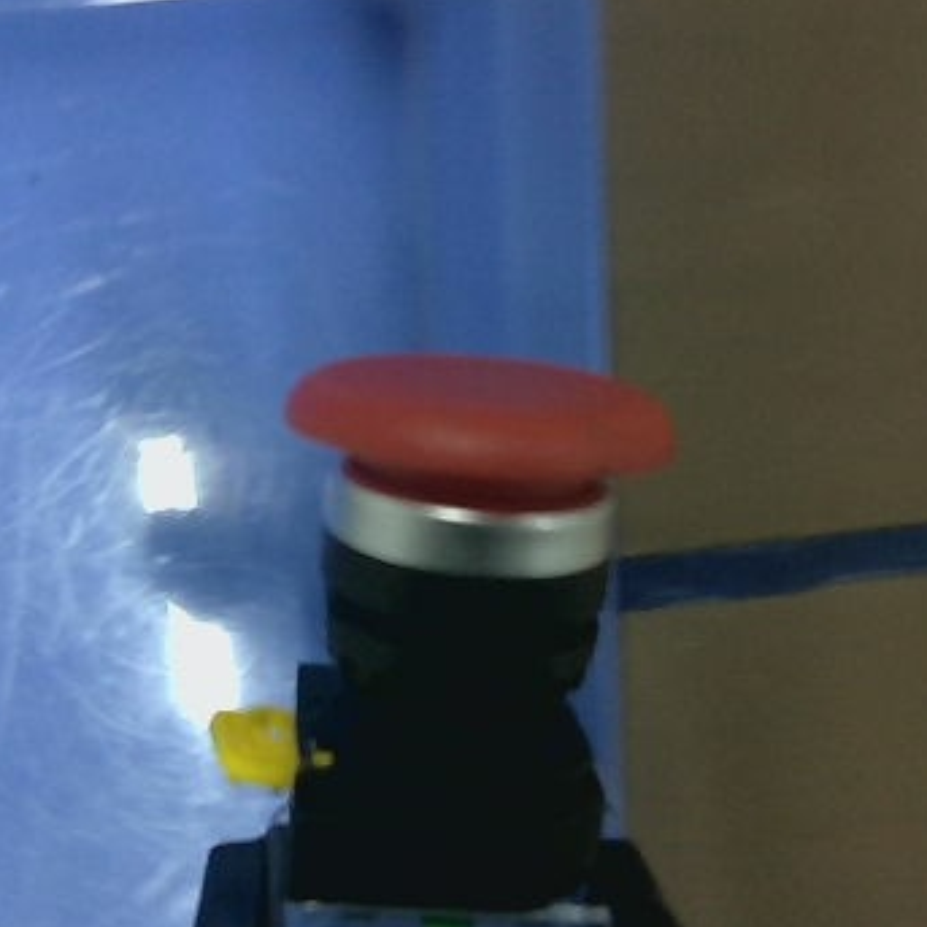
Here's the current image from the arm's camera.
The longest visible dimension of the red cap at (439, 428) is 4.2 cm.
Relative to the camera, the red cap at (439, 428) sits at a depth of 12.9 cm.
